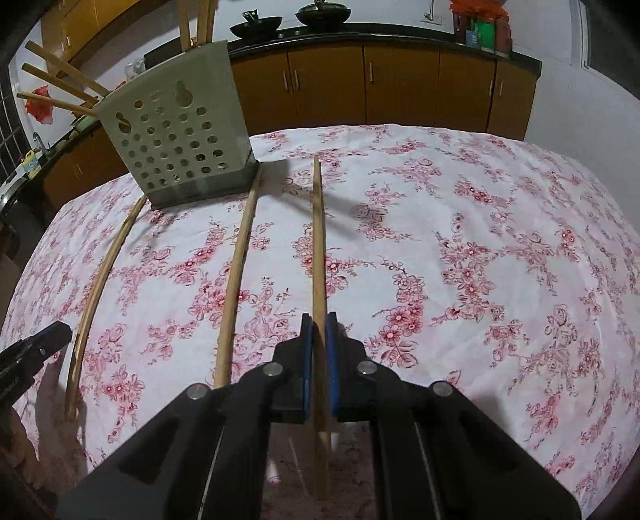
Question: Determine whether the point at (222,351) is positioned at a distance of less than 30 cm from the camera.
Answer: yep

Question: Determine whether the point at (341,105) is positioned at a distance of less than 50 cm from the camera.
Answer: nope

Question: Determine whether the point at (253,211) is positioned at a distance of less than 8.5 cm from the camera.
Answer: nope

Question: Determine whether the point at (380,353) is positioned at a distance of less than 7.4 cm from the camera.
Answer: nope

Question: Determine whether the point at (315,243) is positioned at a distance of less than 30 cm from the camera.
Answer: yep

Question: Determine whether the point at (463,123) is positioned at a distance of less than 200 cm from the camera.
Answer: yep

